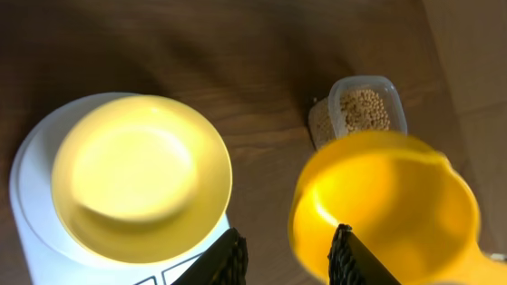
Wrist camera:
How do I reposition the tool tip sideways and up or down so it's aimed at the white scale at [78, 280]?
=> Left: 15.7cm, then down: 11.4cm.
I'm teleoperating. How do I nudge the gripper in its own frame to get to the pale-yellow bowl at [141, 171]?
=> Left: 12.3cm, then down: 5.4cm, then forward: 13.4cm.
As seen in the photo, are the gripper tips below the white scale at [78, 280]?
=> No.
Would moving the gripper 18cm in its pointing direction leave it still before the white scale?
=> No.
